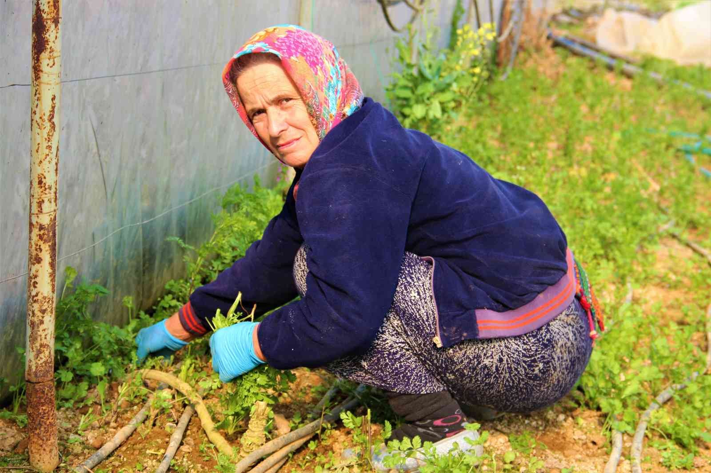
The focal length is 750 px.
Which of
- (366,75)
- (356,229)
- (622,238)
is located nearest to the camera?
(356,229)

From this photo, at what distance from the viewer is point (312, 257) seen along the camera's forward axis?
192 centimetres

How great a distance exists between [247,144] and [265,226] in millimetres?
601

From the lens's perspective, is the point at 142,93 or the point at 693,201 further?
the point at 693,201

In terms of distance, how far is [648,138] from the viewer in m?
6.43

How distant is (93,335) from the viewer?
7.82ft

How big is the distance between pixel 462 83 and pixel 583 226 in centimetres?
161

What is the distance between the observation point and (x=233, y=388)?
234 centimetres

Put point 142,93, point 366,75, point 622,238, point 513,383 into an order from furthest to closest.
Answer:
point 366,75, point 622,238, point 142,93, point 513,383

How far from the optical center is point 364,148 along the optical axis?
1.87 metres

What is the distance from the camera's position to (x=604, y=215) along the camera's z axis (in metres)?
4.50

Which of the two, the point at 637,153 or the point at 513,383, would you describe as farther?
the point at 637,153

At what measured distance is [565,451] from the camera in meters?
2.58

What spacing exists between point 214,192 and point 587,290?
168 centimetres

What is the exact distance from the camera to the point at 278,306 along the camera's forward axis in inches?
99.2

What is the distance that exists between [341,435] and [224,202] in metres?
1.01

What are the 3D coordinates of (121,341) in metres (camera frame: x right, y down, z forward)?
(-0.81, 0.37, 2.61)

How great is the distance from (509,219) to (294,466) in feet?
3.31

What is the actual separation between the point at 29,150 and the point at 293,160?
0.74 meters

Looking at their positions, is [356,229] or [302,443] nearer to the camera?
[356,229]

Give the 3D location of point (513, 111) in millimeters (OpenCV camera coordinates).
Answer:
(1445, -1152, 6855)

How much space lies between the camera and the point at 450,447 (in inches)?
86.2

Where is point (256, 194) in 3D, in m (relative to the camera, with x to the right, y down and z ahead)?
(-0.41, -0.18, 3.08)
